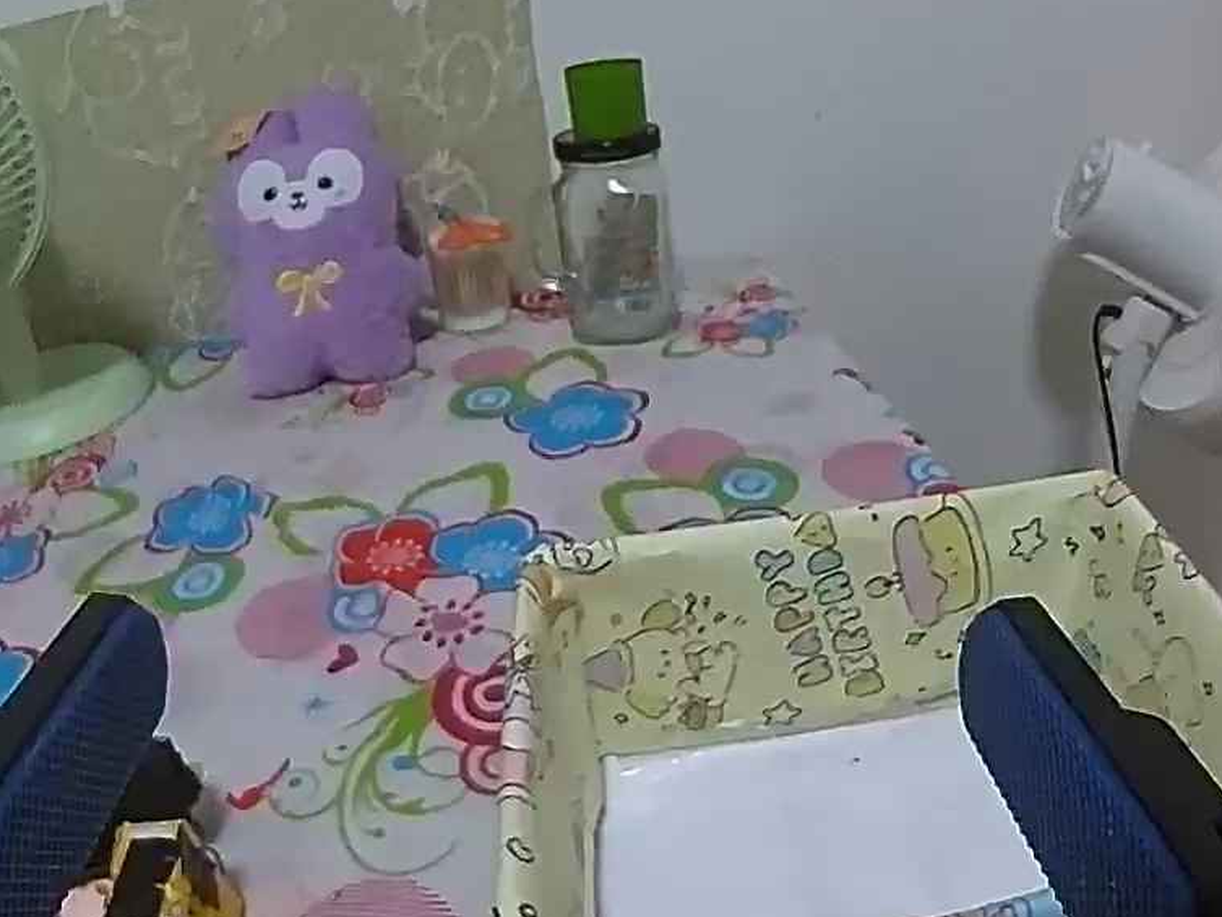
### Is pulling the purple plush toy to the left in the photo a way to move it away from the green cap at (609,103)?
yes

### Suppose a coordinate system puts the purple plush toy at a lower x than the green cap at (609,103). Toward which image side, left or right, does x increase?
right

